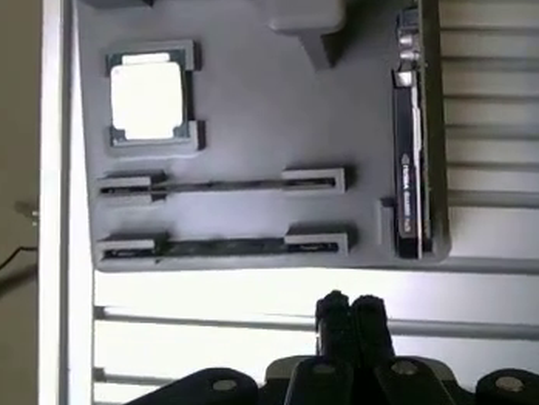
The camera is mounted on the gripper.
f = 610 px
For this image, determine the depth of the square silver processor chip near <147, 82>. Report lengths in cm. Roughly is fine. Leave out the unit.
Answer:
35
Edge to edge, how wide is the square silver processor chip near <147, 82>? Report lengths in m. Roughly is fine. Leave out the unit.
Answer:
0.04
